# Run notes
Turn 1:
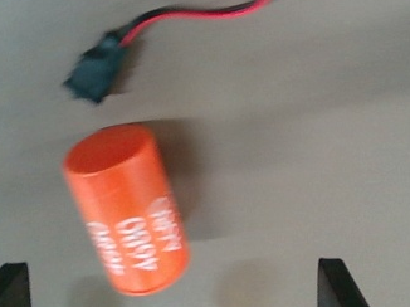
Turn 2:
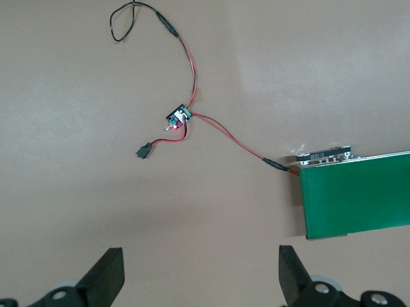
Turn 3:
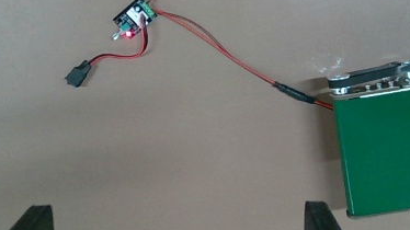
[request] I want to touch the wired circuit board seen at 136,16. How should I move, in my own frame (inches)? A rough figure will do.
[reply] 3in to the left, 3in up and 16in forward
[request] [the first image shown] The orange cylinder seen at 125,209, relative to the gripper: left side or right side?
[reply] Left
